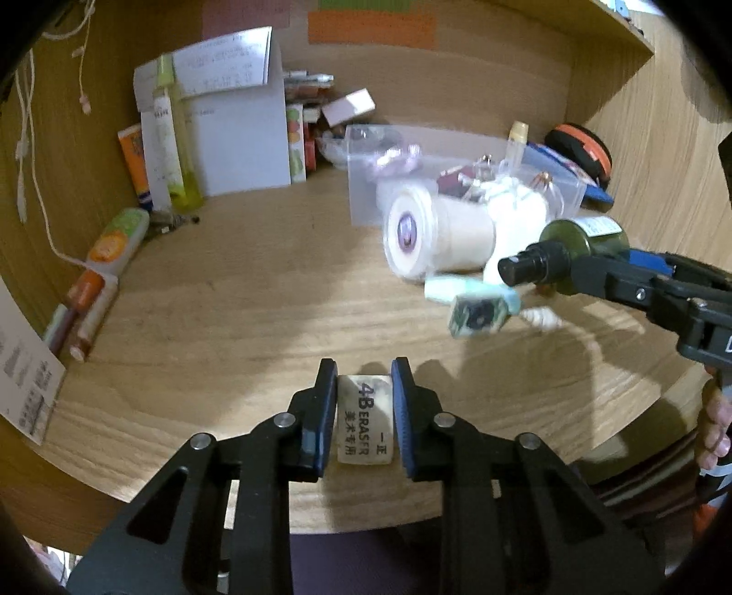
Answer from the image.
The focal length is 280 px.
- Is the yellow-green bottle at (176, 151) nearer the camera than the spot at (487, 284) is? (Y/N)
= N.
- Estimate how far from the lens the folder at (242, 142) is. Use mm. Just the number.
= 295
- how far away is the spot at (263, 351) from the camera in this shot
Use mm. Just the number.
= 159
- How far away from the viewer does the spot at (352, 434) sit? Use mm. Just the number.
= 108
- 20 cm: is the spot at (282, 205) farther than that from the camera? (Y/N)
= Y.
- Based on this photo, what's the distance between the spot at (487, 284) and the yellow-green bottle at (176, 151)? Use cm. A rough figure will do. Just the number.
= 36
